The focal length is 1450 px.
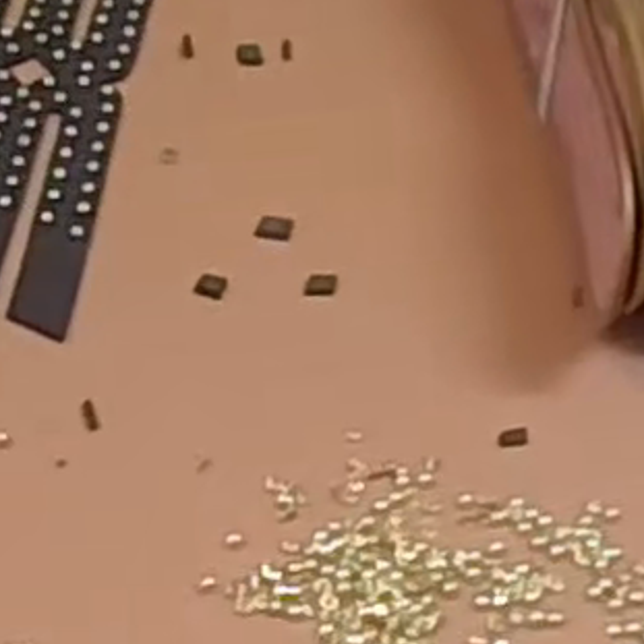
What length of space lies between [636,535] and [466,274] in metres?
0.102

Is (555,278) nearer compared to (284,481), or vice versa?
(284,481)

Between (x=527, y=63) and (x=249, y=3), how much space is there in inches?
4.04

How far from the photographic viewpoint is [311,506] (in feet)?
1.317

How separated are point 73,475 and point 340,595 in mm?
80

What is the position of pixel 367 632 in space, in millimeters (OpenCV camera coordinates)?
(12, 80, 377)

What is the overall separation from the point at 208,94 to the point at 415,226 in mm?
88

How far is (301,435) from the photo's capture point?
1.371 feet

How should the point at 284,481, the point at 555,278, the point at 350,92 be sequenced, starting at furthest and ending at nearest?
the point at 350,92, the point at 555,278, the point at 284,481

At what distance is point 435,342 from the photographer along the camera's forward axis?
0.448m

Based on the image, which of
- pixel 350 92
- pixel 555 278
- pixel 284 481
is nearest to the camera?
pixel 284 481

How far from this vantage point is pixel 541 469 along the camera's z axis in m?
0.420

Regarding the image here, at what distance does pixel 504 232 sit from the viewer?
0.481m

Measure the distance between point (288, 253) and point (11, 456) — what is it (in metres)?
0.117

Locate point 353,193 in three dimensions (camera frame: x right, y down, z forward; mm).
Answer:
(10, -42, 485)

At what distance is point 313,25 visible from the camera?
537 mm

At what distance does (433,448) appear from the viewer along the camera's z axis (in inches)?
16.56

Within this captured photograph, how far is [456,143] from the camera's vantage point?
0.505m

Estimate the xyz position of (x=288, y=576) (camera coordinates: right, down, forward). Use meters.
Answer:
(-0.009, 0.067, 0.384)

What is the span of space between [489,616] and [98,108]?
0.217m

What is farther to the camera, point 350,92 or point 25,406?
point 350,92

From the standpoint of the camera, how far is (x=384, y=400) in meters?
0.431
